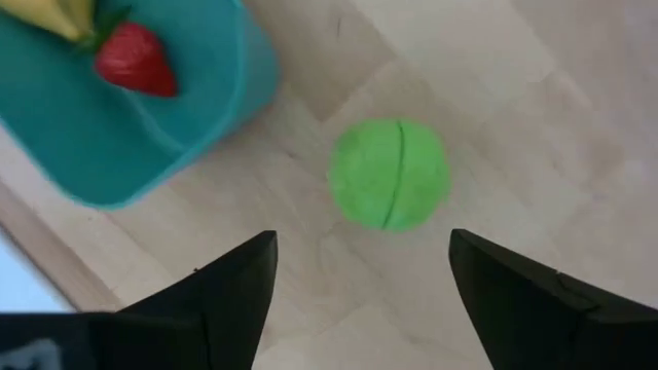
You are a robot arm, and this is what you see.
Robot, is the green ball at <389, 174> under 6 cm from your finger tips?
Yes
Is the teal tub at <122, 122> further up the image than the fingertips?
Yes
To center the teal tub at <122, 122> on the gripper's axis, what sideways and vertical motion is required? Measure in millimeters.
Left 118 mm; up 26 mm
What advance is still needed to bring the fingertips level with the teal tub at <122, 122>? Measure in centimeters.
7.6 cm
